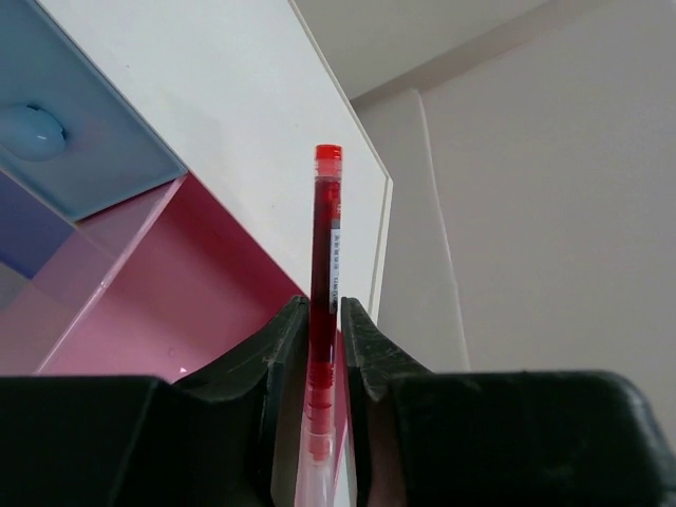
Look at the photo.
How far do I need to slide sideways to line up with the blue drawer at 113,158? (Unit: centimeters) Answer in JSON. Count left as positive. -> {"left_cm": 8}
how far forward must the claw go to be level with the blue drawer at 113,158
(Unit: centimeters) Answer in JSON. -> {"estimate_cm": 4}
